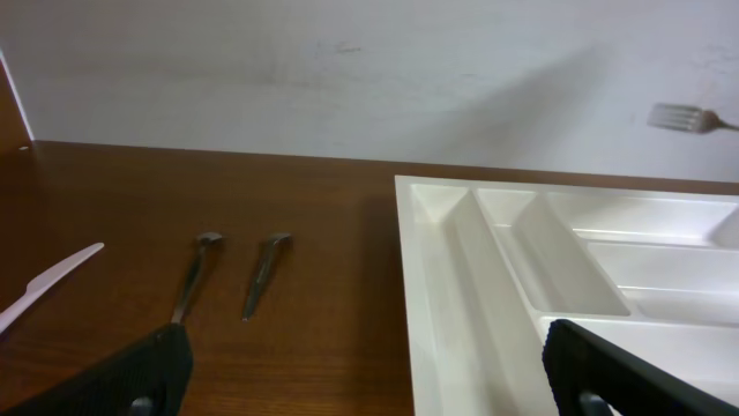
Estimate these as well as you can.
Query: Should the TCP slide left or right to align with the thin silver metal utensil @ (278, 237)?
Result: left
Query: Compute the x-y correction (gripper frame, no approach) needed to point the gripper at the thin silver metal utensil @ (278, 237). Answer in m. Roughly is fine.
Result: 0.10 metres to the left and 0.14 metres down
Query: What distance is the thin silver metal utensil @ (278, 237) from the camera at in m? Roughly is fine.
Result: 0.42 metres
